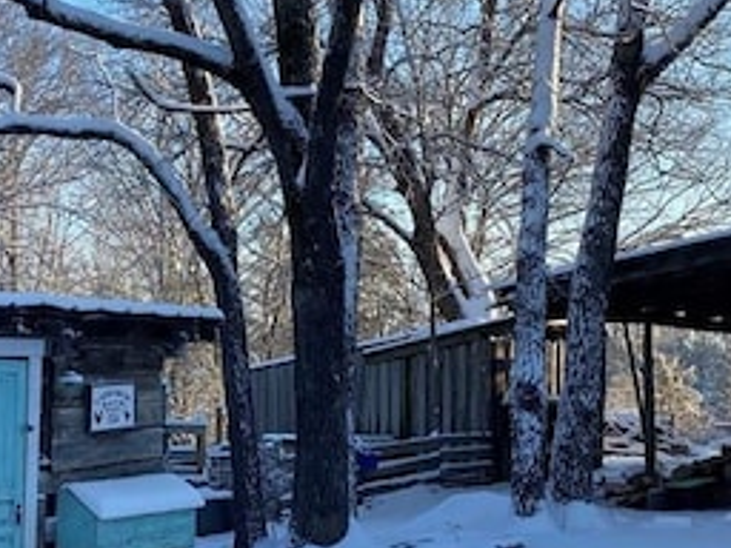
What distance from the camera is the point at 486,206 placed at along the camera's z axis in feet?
81.8

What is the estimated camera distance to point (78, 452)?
26.7ft

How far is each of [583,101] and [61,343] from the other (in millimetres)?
13400

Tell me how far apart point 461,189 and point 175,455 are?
284 inches

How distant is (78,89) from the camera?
22.3 metres

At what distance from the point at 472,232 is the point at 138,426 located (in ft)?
59.7

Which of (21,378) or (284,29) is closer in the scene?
(21,378)

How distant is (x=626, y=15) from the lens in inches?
481

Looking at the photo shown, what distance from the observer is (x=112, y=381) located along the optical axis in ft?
28.2

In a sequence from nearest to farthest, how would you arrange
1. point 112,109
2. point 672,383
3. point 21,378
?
point 21,378, point 112,109, point 672,383

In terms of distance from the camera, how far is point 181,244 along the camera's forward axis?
2819 cm

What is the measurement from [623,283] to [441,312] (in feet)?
24.5

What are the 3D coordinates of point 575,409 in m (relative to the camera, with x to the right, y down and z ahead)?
(2.06, 1.37, 12.15)

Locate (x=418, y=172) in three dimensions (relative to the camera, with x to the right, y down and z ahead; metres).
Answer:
(0.78, -1.56, 18.95)

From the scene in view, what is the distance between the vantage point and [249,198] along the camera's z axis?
24194 mm

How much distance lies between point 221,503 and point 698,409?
26065mm

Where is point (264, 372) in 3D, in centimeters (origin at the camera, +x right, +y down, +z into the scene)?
(-169, 164, 1960)

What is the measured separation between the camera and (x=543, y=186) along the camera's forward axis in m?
12.7

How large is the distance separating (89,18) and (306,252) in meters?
2.75

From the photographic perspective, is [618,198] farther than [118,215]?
No

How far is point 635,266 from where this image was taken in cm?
1477

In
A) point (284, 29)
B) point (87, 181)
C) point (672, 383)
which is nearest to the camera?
point (284, 29)

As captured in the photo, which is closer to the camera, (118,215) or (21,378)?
(21,378)
